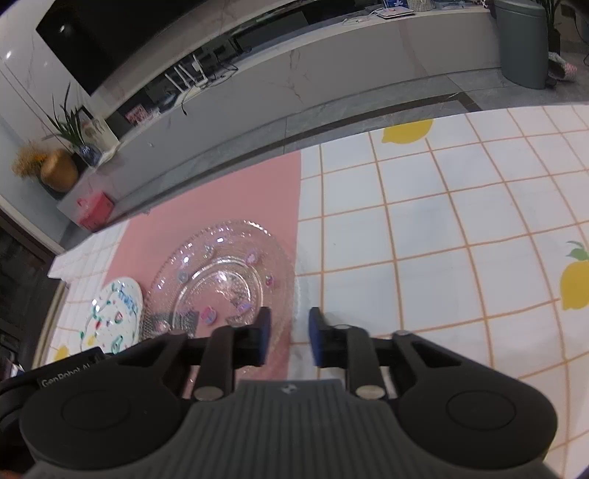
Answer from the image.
* **the point at (457, 175) camera distance:** 0.174 meters.
* **larger camera distance the point at (395, 51) or the point at (207, 287):** The point at (395, 51).
* **more distant: the point at (425, 305) or the point at (183, 226):** The point at (183, 226).
